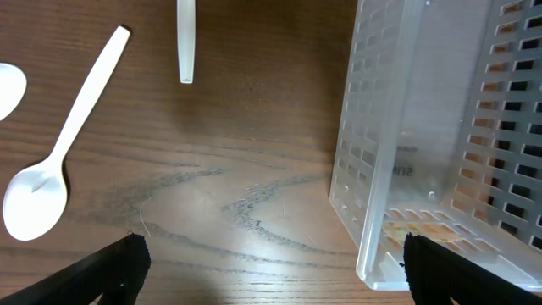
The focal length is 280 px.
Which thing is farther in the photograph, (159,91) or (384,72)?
(159,91)

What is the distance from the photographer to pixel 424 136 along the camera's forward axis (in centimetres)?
22.0

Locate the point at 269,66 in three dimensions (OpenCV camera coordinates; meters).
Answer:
(-0.003, -0.061, 0.195)

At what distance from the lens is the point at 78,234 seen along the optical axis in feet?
0.658

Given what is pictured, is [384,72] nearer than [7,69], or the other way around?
[384,72]

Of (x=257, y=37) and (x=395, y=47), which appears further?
(x=257, y=37)

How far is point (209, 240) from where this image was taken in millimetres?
215

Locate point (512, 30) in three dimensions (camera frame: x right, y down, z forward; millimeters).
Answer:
(167, -85, 190)

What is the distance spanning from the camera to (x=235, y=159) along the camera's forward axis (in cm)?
20.5

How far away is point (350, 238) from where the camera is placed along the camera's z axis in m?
0.232

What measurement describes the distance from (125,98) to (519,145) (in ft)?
0.869

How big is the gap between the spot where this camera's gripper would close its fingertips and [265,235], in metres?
0.130

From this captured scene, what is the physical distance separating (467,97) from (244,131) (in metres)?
0.179

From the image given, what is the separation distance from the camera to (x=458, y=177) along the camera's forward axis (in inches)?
8.83

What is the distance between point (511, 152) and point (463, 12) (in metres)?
0.109

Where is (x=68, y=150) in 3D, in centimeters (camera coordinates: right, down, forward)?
(-14.2, -0.2, 18.8)

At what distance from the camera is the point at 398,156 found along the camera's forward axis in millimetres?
221

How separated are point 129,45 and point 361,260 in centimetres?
19.2

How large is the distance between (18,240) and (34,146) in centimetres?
7.1

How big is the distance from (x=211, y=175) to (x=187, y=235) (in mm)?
51

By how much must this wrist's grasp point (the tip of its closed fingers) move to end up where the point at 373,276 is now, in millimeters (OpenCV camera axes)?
(50, 28, 40)

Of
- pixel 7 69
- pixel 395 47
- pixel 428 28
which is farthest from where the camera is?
pixel 428 28

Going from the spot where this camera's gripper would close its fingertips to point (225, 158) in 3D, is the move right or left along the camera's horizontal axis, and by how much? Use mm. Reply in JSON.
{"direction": "left", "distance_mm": 34}

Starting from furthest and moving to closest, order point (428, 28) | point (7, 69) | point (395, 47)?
point (428, 28)
point (7, 69)
point (395, 47)

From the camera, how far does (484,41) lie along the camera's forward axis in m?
0.207

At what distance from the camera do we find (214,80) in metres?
0.192

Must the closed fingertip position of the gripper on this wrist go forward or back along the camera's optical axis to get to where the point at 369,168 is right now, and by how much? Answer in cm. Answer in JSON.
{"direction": "forward", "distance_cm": 4.3}
